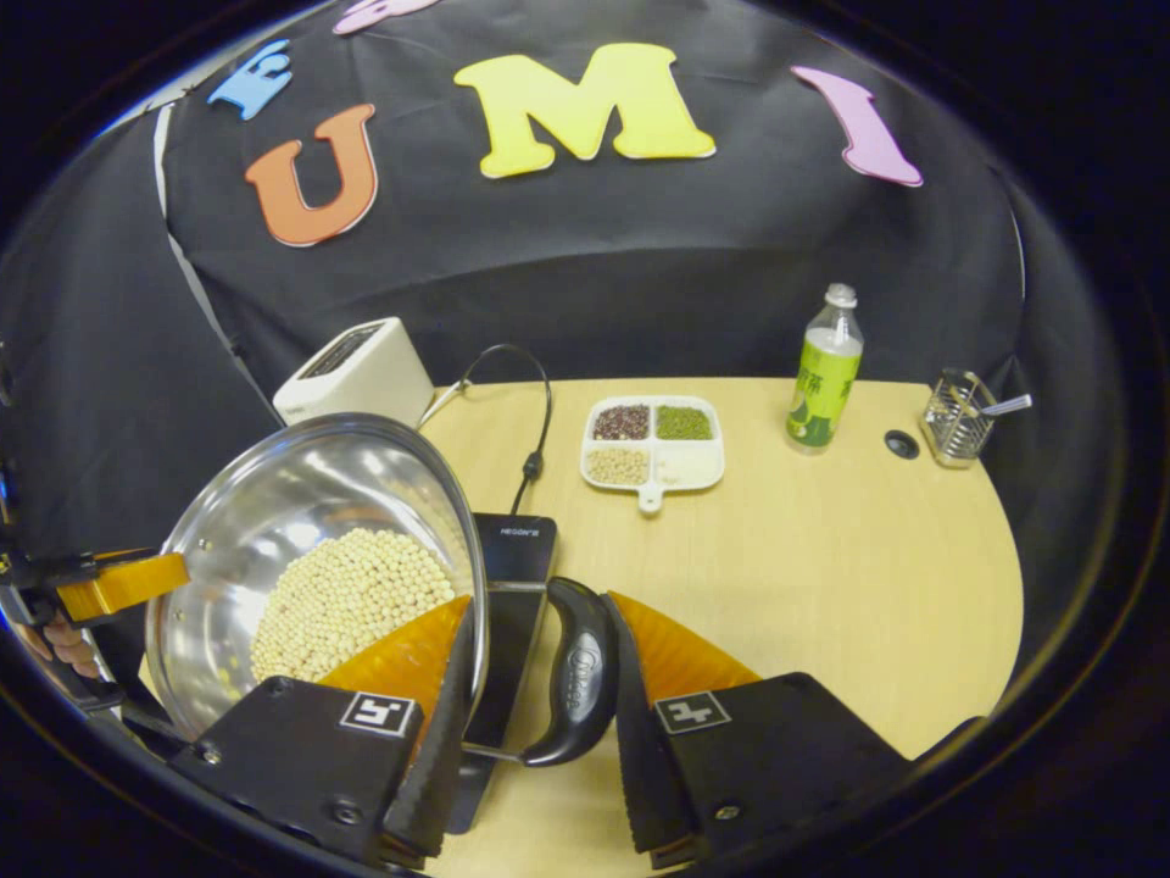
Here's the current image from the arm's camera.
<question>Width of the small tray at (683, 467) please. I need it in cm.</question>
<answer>16.6 centimetres</answer>
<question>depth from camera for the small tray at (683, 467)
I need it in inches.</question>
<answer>15.9 inches</answer>
